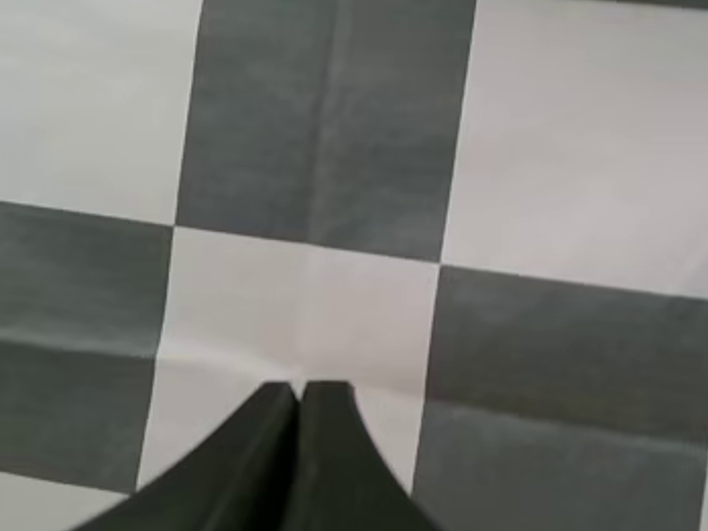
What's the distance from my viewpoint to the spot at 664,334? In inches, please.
16.6
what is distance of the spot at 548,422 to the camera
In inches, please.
17.3
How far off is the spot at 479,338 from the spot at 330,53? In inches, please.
7.1
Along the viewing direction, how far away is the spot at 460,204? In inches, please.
17.2
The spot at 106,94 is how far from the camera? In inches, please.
18.1
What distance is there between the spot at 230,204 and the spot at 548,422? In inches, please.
8.5
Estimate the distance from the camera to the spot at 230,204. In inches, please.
18.0
